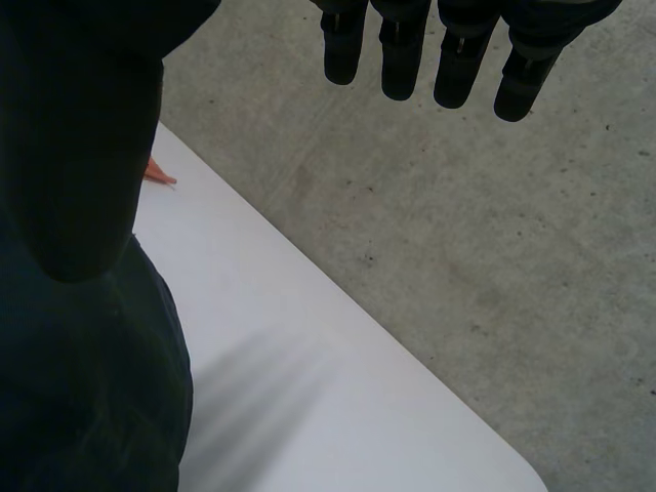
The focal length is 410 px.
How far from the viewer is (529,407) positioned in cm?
63.3

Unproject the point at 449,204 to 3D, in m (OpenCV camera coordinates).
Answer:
(0.198, -0.060, 0.639)

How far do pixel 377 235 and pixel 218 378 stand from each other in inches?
15.56

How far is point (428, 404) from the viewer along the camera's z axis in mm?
582

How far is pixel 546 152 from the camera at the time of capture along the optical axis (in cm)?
58.2

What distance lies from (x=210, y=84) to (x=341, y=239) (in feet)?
1.27

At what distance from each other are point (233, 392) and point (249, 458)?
0.06m

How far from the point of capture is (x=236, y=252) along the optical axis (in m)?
0.57

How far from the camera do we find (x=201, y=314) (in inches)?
16.46

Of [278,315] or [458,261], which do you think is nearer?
[278,315]

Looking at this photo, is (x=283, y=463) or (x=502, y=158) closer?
(x=283, y=463)

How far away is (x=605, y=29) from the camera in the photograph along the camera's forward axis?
1.770 ft

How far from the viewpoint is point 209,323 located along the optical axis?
16.32 inches

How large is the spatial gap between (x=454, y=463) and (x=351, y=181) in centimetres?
44.0

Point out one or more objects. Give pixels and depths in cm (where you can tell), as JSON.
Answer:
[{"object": "dark garment", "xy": [83, 401]}, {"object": "orange cloth", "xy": [159, 174], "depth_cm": 58.2}]

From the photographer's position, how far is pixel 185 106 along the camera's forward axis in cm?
78.7

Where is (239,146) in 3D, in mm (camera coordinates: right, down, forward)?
(-159, -181, 757)

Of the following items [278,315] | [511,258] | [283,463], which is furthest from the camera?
[511,258]
